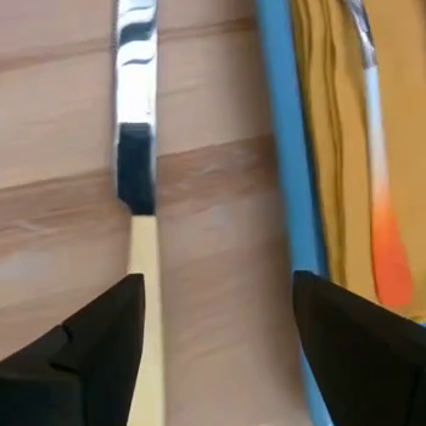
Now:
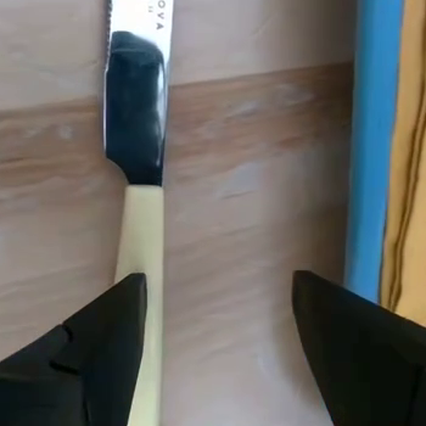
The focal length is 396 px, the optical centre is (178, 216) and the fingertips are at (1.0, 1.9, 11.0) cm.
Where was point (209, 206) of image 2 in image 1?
[192, 236]
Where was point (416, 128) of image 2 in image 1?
[336, 178]
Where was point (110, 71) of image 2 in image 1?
[119, 143]
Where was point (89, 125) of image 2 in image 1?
[106, 184]
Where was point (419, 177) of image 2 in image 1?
[345, 213]
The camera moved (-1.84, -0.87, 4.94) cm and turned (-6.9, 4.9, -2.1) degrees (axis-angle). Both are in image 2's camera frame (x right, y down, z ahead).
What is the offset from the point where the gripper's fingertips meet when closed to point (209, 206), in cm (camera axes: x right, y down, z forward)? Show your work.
Same point in image 1: (192, 236)
Lens distortion: small
Corrected for the turn = (192, 236) rotated by (6.9, -4.9, 2.1) degrees = (158, 188)
Disparity in x = 158 - 209 = -51 px
Pixels from centre = 158 - 178 = -20 px
Depth = (focal length × move right - pixels from centre × move ahead) / disparity = (396 × (-1.84) - (-20) × 4.94) / (-51) = (-728.64 - (-98.8)) / (-51) = -629.84 / (-51) = 12.3 cm
Right of the camera = (x - centre x) × depth / focal length = (209 - 178) × 12.3 / 396 = 1.0 cm
Down from the camera = (y - centre y) × depth / focal length = (206 - 216) × 12.3 / 396 = -0.3 cm
From the fingertips = (right, down, depth) - fingertips = (1.0, -0.3, 12.3) - (1.0, 1.9, 11.0) = (0.0, -2.2, 1.3) cm
Between the fingers? no
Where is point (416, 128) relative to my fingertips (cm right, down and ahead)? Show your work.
Same point in image 1: (336, 178)
Lens distortion: small
Corrected for the turn = (336, 178) rotated by (6.9, -4.9, 2.1) degrees = (302, 136)
Disparity in x = 302 - 416 = -114 px
Pixels from centre = 302 - 178 = 124 px
Depth = (focal length × move right - pixels from centre × move ahead) / disparity = (396 × (-1.84) - 124 × 4.94) / (-114) = (-728.64 - 612.56) / (-114) = -1341.2 / (-114) = 11.8 cm
Right of the camera = (x - centre x) × depth / focal length = (416 - 178) × 11.8 / 396 = 7.1 cm
Down from the camera = (y - centre y) × depth / focal length = (128 - 216) × 11.8 / 396 = -2.6 cm
From the fingertips = (right, down, depth) - fingertips = (7.1, -2.6, 11.8) - (1.0, 1.9, 11.0) = (6.1, -4.5, 0.8) cm
Between the fingers? no
